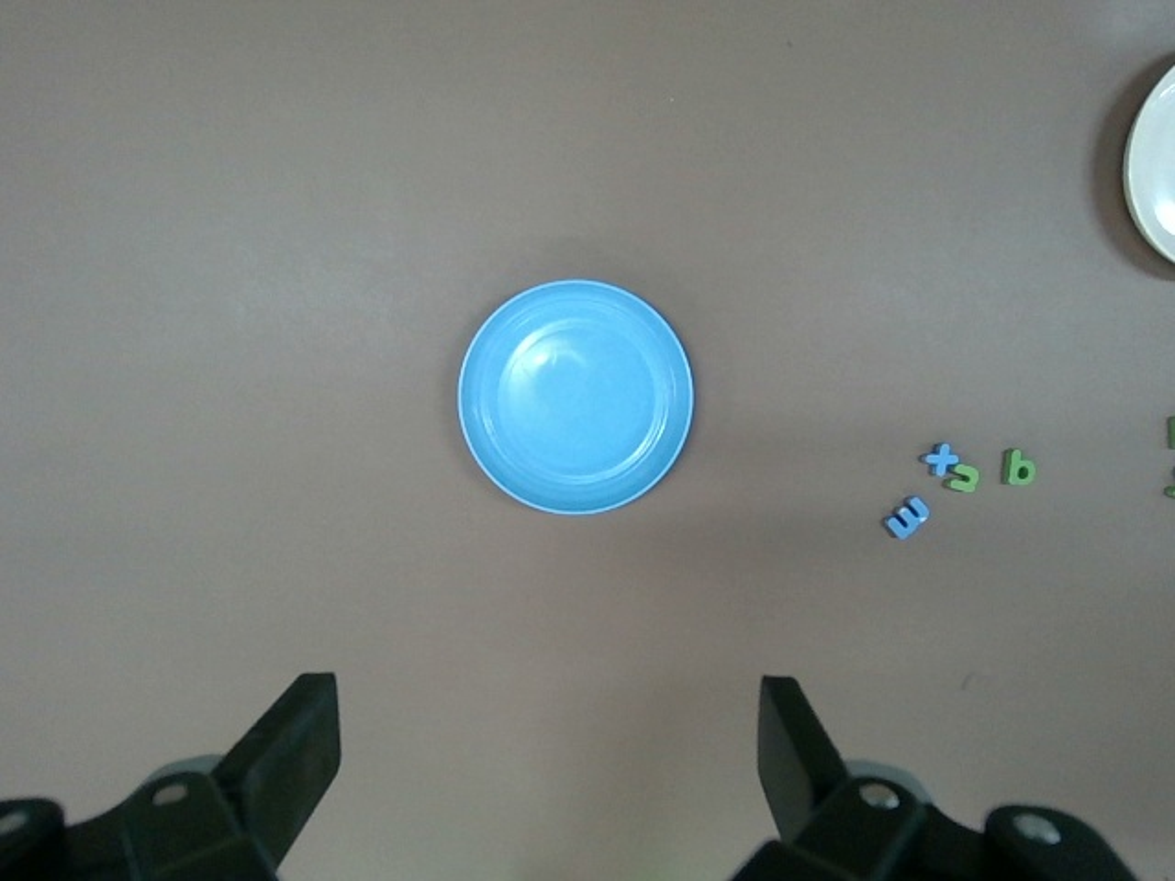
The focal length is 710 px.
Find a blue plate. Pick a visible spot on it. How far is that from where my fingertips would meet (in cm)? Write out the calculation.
Where the fingertips would meet: pixel (548, 717), depth ~ 16.4 cm
Blue plate: pixel (577, 395), depth ~ 62.4 cm
Ahead = object depth - fingertip depth = 62.4 - 16.4 = 46.0 cm
Right of the fingertips ~ -0.4 cm
Down from the fingertips ~ -10.9 cm
Straight-line distance = sqrt(ahead**2 + right**2 + down**2) = sqrt(46.0**2 + (-0.4)**2 + (-10.9)**2) = 47.3 cm
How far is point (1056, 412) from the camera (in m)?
0.648
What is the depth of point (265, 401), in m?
0.619
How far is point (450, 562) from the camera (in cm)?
64.4
